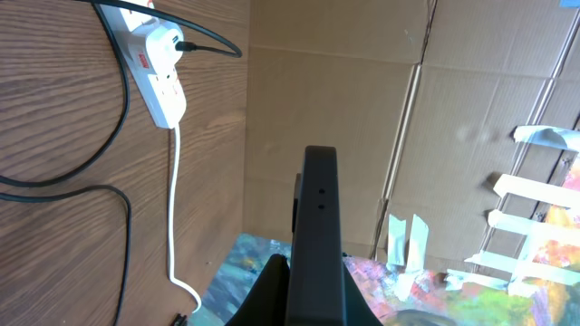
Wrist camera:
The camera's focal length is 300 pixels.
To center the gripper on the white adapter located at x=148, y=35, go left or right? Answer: left
